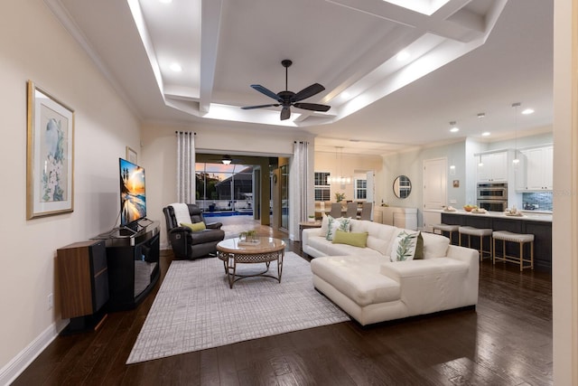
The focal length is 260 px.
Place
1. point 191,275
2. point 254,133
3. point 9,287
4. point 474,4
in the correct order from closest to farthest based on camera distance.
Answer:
1. point 9,287
2. point 474,4
3. point 191,275
4. point 254,133

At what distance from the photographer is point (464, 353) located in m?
2.06

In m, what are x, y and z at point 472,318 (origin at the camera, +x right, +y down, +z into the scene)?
(1.87, 1.28, 2.62)

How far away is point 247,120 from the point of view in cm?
572

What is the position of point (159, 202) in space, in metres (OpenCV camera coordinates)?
(-2.88, 0.20, 5.71)

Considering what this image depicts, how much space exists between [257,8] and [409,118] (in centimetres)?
406

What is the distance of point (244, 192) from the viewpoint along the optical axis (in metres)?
14.1

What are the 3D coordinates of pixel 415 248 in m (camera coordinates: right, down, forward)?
(1.43, 0.62, 2.89)

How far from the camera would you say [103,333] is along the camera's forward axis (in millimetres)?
2350

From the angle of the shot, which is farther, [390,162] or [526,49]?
[390,162]

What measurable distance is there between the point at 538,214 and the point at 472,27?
494cm

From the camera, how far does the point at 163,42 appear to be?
323 centimetres

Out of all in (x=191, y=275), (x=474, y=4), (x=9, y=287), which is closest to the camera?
(x=9, y=287)

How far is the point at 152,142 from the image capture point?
5.66 m

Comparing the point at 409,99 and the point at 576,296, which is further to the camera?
the point at 409,99

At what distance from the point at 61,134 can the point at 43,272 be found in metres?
1.22

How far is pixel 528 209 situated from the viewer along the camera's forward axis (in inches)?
253

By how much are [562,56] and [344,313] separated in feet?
8.31

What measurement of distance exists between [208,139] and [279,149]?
1769 millimetres

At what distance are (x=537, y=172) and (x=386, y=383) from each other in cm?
688

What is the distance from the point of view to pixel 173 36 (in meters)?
3.09

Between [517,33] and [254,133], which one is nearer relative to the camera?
[517,33]

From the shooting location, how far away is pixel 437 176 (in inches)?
312
